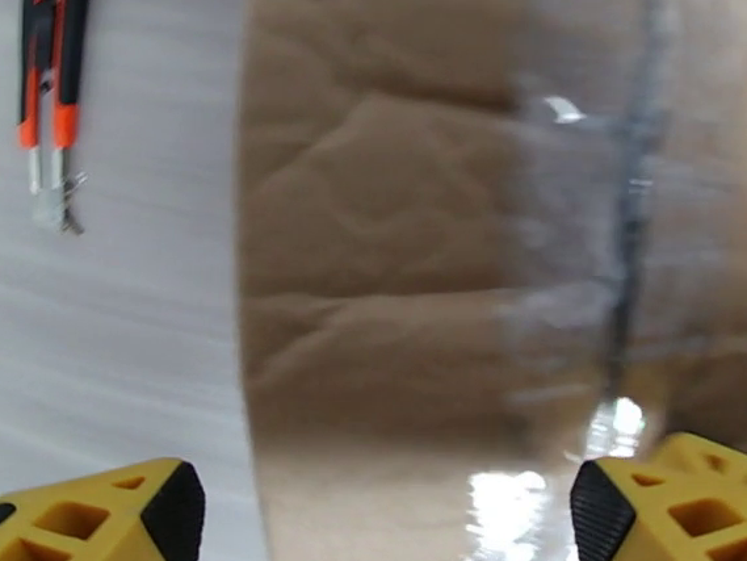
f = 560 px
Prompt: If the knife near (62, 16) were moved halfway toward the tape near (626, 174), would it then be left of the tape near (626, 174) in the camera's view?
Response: yes

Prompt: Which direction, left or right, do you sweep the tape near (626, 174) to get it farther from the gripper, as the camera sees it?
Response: right

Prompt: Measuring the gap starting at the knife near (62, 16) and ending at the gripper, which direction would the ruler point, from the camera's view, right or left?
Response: right

